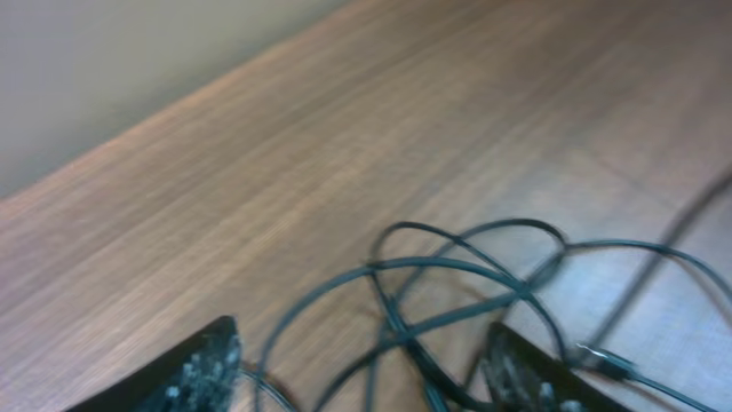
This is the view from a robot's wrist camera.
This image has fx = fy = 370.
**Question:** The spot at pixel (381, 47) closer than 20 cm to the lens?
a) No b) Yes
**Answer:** a

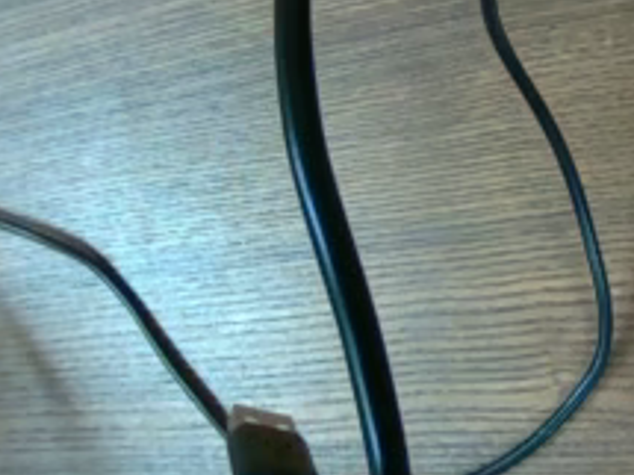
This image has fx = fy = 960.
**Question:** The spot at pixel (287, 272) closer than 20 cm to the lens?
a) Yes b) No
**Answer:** b

